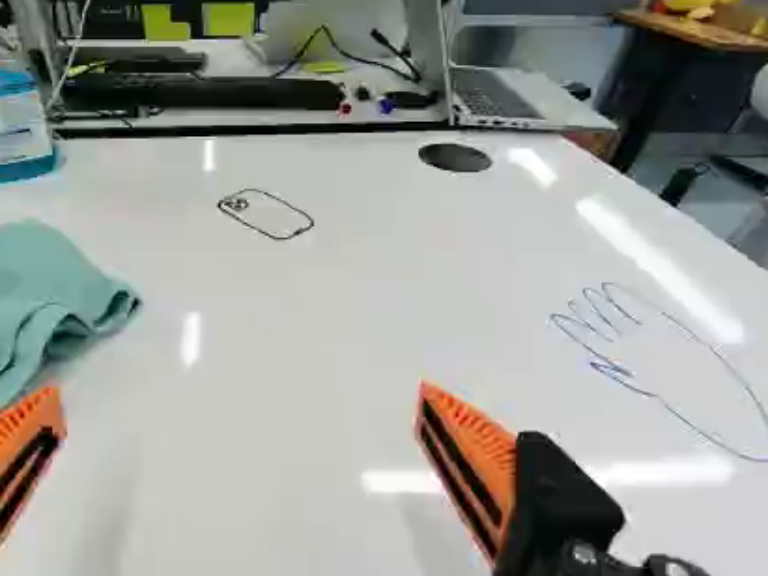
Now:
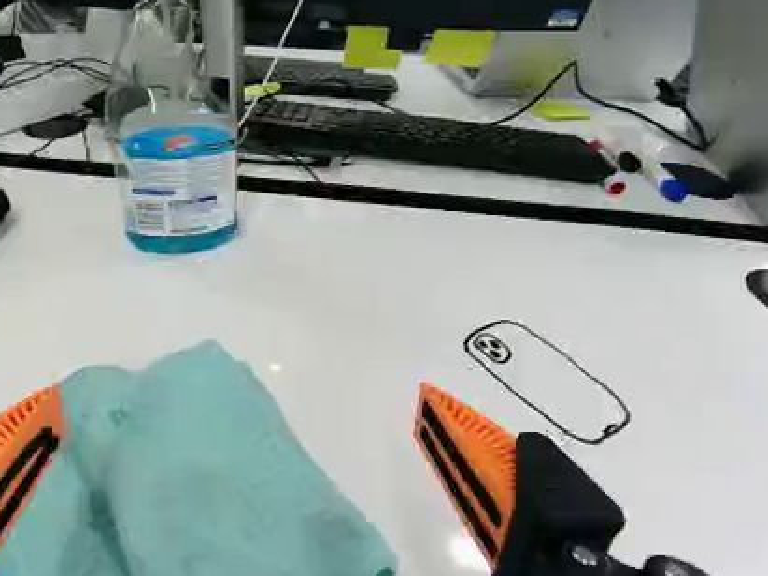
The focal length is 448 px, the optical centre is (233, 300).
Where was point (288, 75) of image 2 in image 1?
[115, 59]
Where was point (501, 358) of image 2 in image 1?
[241, 207]
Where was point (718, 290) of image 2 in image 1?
[398, 159]
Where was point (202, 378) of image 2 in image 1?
[14, 233]
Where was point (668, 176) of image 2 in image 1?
[383, 98]
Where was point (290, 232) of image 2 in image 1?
[103, 160]
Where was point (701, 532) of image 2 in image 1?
[338, 267]
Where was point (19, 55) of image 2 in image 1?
out of view
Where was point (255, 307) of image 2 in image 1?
[68, 204]
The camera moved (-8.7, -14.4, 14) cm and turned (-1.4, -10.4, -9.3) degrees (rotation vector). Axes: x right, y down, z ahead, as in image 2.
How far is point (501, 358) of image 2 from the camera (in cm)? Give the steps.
Same point in image 1: (241, 207)
Lens distortion: small
Corrected for the turn = (241, 207) rotated by (1.4, 10.4, 9.3) degrees = (340, 203)
Parallax in x = 340 - 501 = -161 px
Pixels from centre = 340 - 233 = 107 px
Depth = (focal length * move right - pixels from centre * move ahead) / parallax = (448 * (-8.7) - 107 * 14) / (-161) = (-3897.6 - 1498) / (-161) = -5395.6 / (-161) = 33.5 cm
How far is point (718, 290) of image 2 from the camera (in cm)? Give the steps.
Same point in image 1: (398, 159)
Lens distortion: too large to triangulate
Depth by eye: about 38.4 cm
